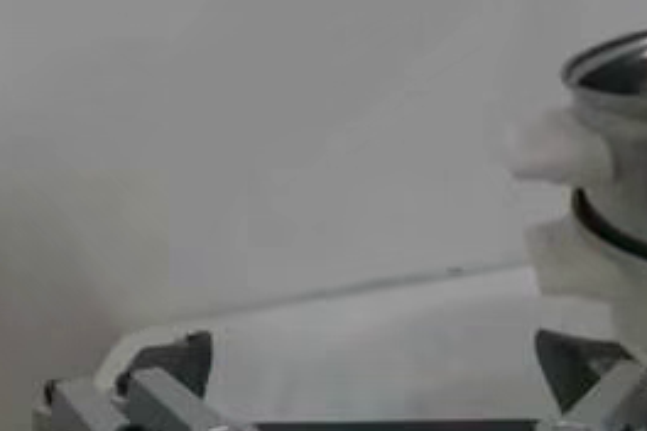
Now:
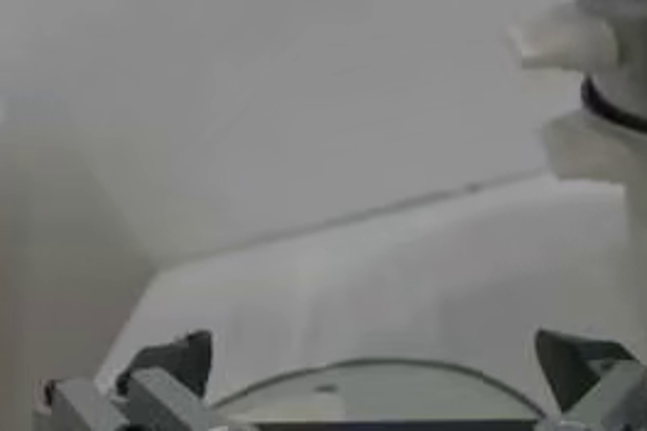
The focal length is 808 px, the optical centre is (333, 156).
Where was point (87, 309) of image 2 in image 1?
[46, 367]
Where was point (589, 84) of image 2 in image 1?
[580, 196]
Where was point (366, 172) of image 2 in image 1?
[346, 249]
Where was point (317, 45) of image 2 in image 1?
[306, 117]
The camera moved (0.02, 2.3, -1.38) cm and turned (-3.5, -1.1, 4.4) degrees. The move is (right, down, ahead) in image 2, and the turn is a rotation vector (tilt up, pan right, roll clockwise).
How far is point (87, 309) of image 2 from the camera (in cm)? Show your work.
Same point in image 1: (46, 367)
Lens distortion: small
Corrected for the turn = (46, 367) rotated by (3.5, 1.1, -4.4) degrees = (82, 334)
Parallax in y = 334 − 309 = 25 px
Pixels from centre = 334 − 156 = 178 px
Depth = (focal length × move down − pixels from centre × move ahead) / parallax = (808 × 2.3 − 178 × (-1.38)) / 25 = (1858.4 − (-245.64)) / 25 = 2104.04 / 25 = 84.2 cm
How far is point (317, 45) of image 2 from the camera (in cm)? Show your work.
Same point in image 1: (306, 117)
Lens distortion: small
Corrected for the turn = (306, 117) rotated by (3.5, 1.1, -4.4) degrees = (317, 69)
Parallax in y = 69 − 45 = 24 px
Pixels from centre = 69 − 156 = -87 px
Depth = (focal length × move down − pixels from centre × move ahead) / parallax = (808 × 2.3 − (-87) × (-1.38)) / 24 = (1858.4 − 120.06) / 24 = 1738.34 / 24 = 72.4 cm
